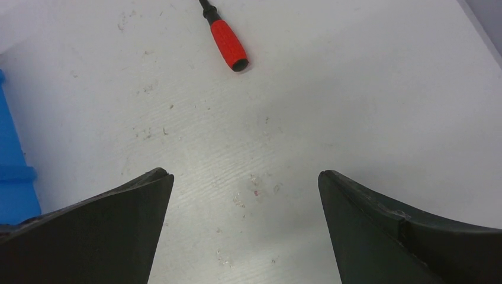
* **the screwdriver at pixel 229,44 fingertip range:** 6.3 inches.
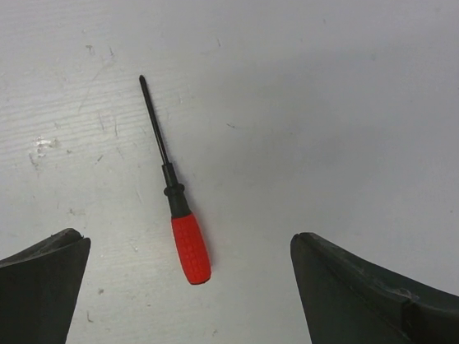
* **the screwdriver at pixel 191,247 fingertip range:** 5.1 inches.
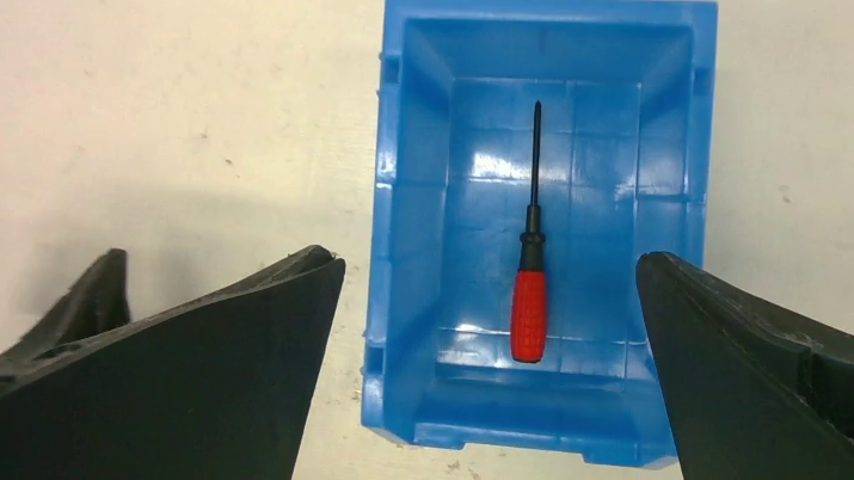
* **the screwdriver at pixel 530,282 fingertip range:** 7.0 inches.
